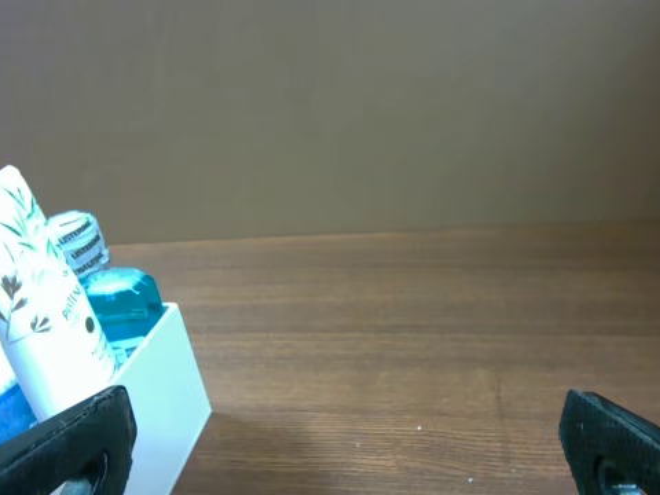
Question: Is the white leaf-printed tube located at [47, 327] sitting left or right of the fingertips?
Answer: Should be left.

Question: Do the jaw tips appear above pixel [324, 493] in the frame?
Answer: Yes.

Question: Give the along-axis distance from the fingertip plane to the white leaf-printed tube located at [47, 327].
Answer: Still 10.1 centimeters.

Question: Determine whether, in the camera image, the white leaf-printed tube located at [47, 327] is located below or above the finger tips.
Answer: In the camera image, the white leaf-printed tube located at [47, 327] is above the finger tips.

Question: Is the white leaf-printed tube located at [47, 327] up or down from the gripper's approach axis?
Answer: Move down.

